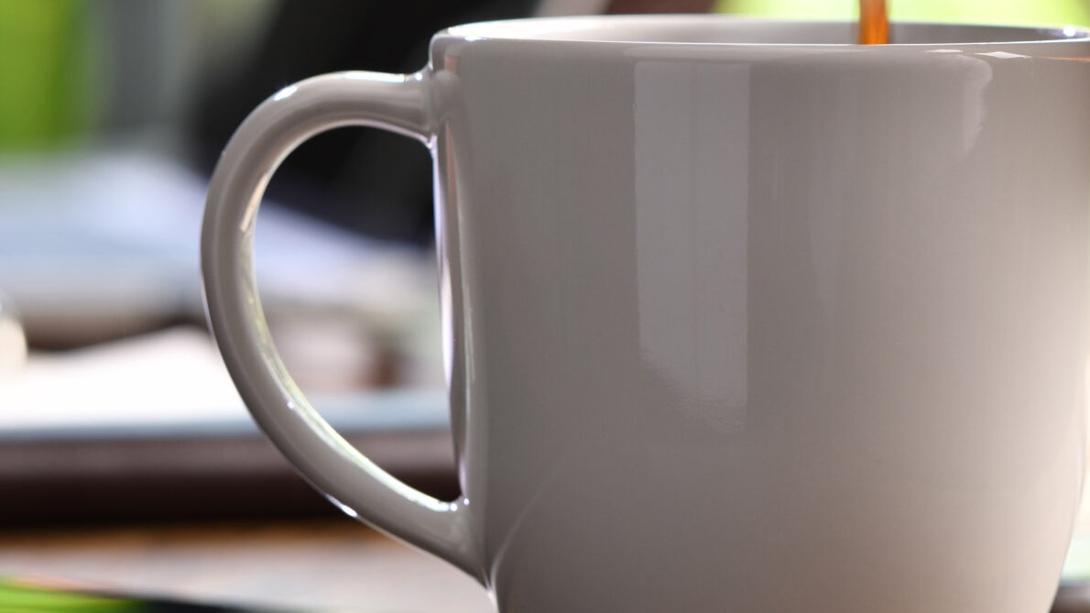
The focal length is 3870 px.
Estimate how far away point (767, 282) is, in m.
0.477
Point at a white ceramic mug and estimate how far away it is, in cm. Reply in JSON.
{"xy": [732, 355], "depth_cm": 47.7}
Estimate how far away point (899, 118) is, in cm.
47.8
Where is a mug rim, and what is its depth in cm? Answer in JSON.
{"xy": [757, 34], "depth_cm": 53.4}
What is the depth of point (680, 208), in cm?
47.8
